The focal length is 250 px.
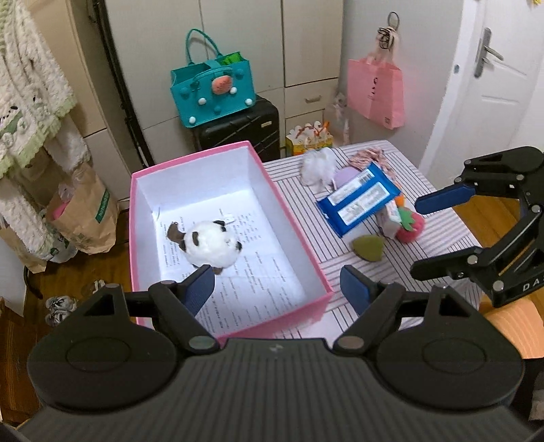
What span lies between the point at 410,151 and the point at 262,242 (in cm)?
89.1

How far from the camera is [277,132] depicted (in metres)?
1.05

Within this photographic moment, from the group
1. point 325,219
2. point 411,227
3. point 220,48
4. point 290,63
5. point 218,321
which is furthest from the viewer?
point 290,63

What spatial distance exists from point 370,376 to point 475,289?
0.45 m

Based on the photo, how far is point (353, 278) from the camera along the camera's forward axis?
122 mm

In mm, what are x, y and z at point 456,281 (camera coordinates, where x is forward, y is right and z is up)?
(338, 312, -122)

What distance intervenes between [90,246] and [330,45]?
4.871 ft

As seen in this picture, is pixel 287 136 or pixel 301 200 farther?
pixel 287 136

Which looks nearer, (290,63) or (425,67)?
(425,67)

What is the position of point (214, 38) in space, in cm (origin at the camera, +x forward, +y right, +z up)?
(82.1, -24.0, 68.2)

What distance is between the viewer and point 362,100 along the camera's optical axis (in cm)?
103.4

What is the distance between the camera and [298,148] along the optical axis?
4.356 ft

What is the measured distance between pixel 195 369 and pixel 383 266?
0.38m

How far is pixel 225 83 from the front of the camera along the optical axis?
78.7 cm

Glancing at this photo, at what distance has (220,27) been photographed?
800 millimetres

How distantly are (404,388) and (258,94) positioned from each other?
122.3cm

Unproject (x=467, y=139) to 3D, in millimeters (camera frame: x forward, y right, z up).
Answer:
(900, 907, 330)

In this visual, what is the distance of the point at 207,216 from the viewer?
438mm

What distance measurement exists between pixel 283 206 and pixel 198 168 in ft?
0.57

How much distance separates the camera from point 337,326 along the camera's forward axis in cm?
31.1

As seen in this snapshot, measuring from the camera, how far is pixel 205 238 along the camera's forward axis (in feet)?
1.07

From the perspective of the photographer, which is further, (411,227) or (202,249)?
(411,227)

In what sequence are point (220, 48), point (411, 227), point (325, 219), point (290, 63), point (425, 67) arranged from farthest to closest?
1. point (290, 63)
2. point (220, 48)
3. point (425, 67)
4. point (325, 219)
5. point (411, 227)
